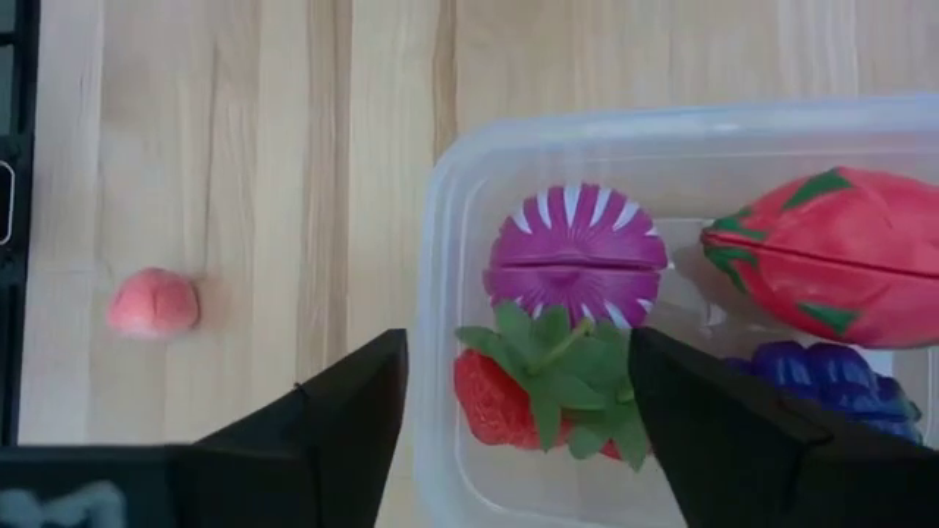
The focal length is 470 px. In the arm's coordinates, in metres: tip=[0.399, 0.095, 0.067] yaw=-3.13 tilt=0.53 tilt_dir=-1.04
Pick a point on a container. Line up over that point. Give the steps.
Container: at (442, 295)
Where the gripper would land: (533, 339)
Gap right in the picture ~ -0.043 m
Gap up in the picture ~ 0.013 m
Picture right, in the arm's axes = (cos(yaw), sin(yaw)) = (cos(-3.13), sin(-3.13)) = (-1.000, -0.012)
Picture up, in the arm's axes = (-sin(yaw), cos(yaw)) = (0.012, -1.000)
Move = gap right * picture right + gap up * picture up = -0.043 * (-1.000, -0.012) + 0.013 * (0.012, -1.000) = (0.043, -0.012) m
Target = tip + move = (0.399, 0.095) + (0.043, -0.012) = (0.442, 0.083) m
Length of the move = sqrt(0.043**2 + (-0.012)**2) = 0.045 m
Already lined up (within 0.02 m)? 0.045 >= 0.02, so no
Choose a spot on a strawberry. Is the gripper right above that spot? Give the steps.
Strawberry: at (536, 387)
Where the gripper would land: (533, 339)
Gap right in the picture ~ 0.001 m
Gap up in the picture ~ -0.013 m
Picture right, in the arm's axes = (cos(yaw), sin(yaw)) = (cos(-3.13), sin(-3.13)) = (-1.000, -0.012)
Picture up, in the arm's axes = (-sin(yaw), cos(yaw)) = (0.012, -1.000)
Move = gap right * picture right + gap up * picture up = 0.001 * (-1.000, -0.012) + (-0.013) * (0.012, -1.000) = (-0.001, 0.013) m
Target = tip + move = (0.399, 0.095) + (-0.001, 0.013) = (0.398, 0.108) m
Length of the move = sqrt((-0.001)**2 + 0.013**2) = 0.013 m
Lined up (within 0.02 m)? 0.013 < 0.02, so yes
